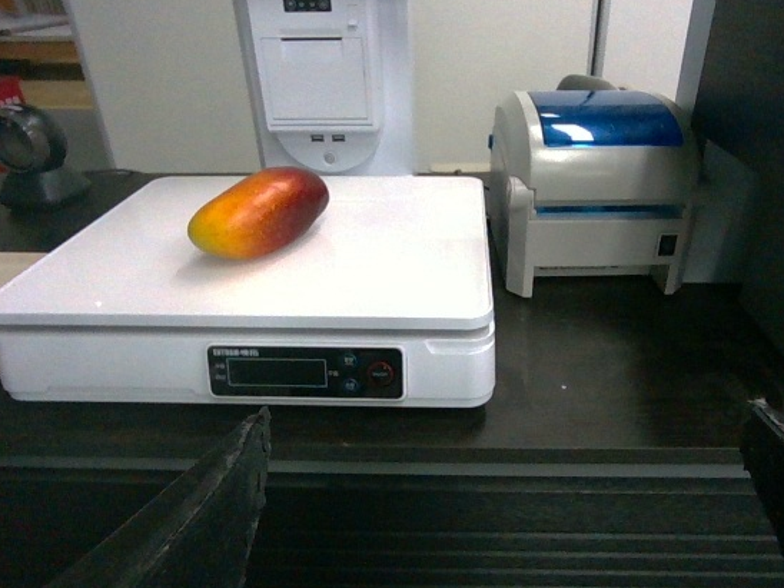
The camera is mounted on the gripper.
Does the mango fall inside the right half of the frame? no
If the mango were slid sideways to the nearer side edge of the photo, which edge would it reach, left or right? left
